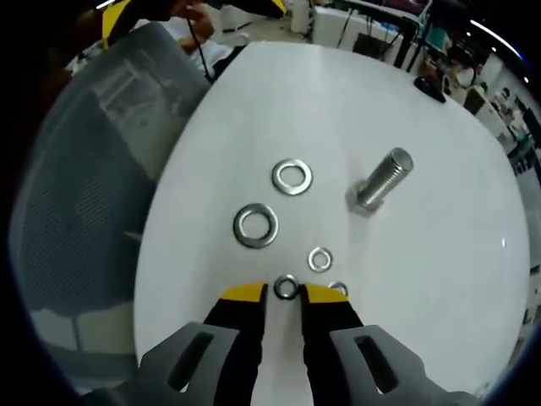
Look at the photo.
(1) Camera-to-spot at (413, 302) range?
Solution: approx. 10.8 cm
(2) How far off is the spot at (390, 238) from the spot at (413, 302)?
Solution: approx. 6.7 cm
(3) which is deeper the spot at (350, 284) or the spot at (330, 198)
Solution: the spot at (330, 198)
